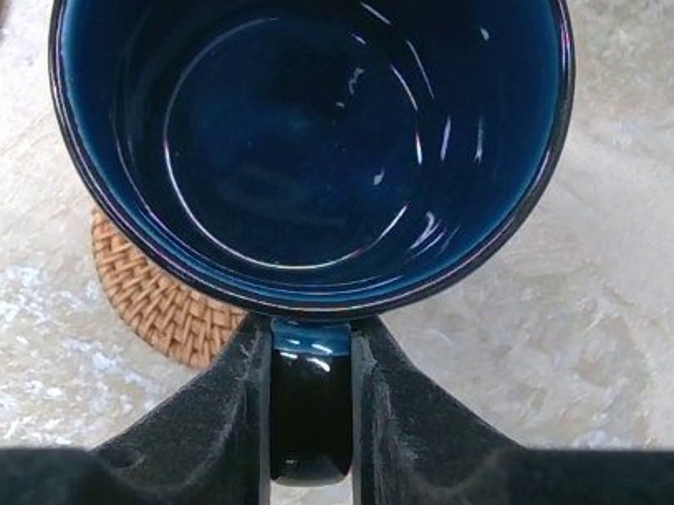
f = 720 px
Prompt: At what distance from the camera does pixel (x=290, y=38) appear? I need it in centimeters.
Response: About 17.3cm.

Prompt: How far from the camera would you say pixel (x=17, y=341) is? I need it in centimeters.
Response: About 23.0cm.

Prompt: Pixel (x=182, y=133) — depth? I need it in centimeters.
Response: About 17.1cm.

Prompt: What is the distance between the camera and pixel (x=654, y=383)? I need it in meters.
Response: About 0.254m.

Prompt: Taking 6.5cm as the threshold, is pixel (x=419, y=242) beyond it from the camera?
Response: Yes.

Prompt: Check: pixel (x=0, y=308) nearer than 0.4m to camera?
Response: Yes.

